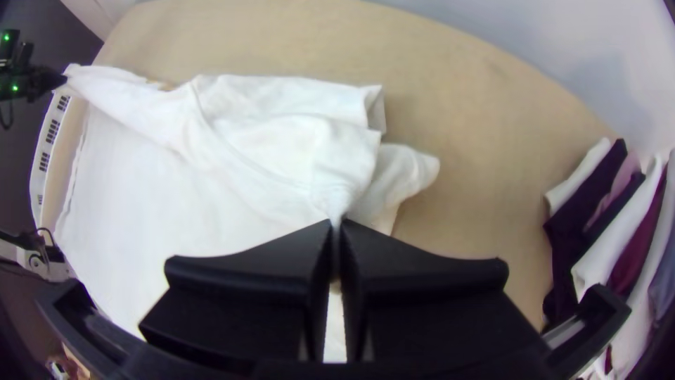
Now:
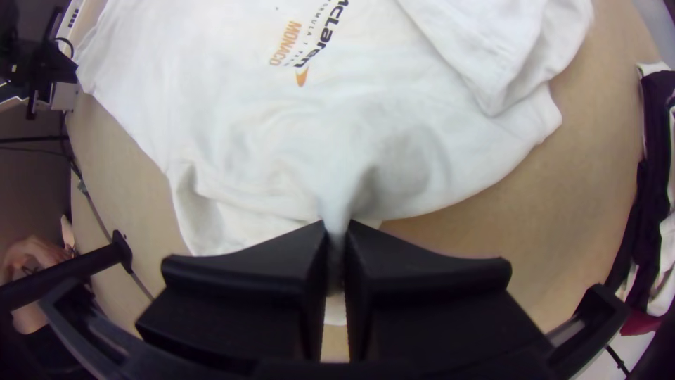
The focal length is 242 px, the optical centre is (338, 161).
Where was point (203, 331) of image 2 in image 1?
on the gripper
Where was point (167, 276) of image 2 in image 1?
on the gripper
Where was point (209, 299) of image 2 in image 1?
on the gripper
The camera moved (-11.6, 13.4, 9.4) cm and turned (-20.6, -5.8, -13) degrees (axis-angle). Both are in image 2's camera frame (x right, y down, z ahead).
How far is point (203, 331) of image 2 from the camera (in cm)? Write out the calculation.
In image 1: it moves with the camera, so can't triangulate
Depth ≈ 2.8 cm
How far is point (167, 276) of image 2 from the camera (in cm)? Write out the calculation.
In image 1: it moves with the camera, so can't triangulate
Depth ≈ 3.5 cm
